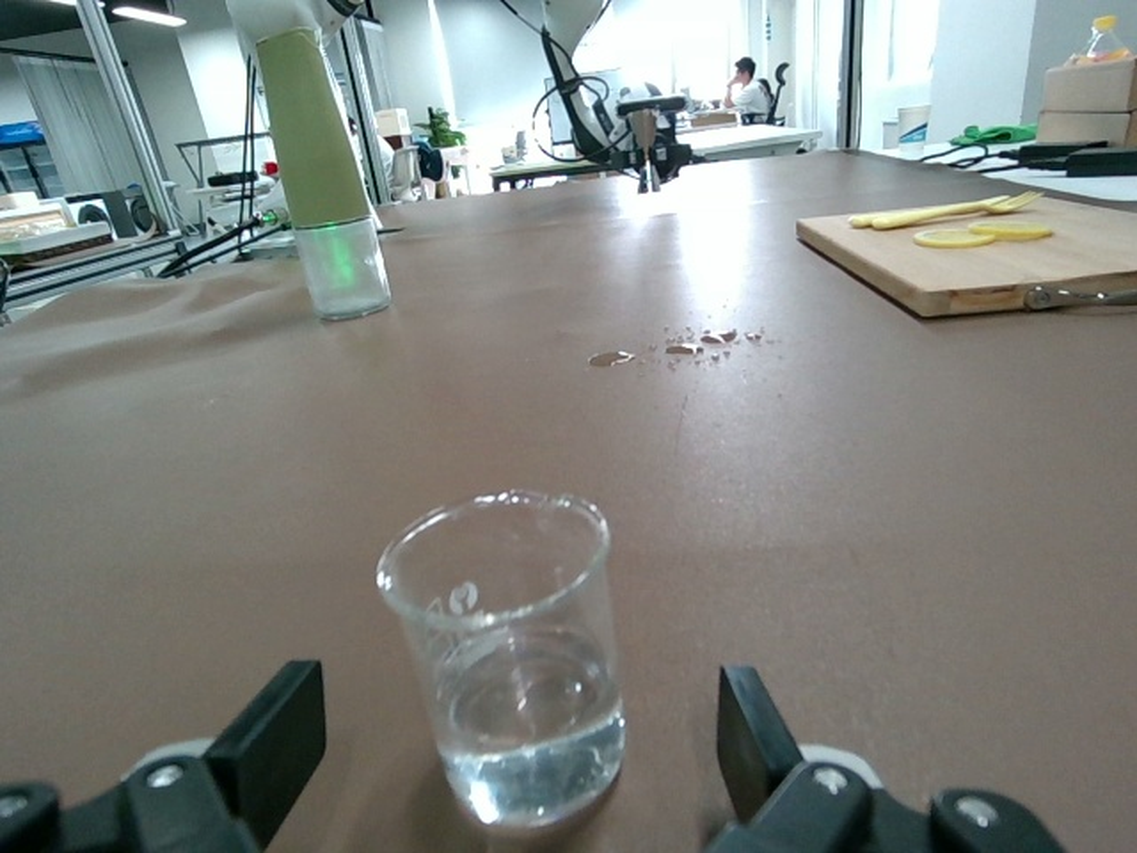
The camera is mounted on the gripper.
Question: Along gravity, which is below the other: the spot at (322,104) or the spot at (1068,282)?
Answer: spot at (1068,282)

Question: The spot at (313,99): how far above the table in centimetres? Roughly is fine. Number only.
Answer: 18

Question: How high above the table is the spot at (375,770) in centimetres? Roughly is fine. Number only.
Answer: 0

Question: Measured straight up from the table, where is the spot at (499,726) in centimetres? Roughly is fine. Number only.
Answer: 2

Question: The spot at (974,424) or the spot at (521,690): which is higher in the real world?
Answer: spot at (521,690)

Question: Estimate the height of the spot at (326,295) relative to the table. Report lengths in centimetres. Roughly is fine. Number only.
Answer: 2

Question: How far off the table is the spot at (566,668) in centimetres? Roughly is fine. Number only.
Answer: 2

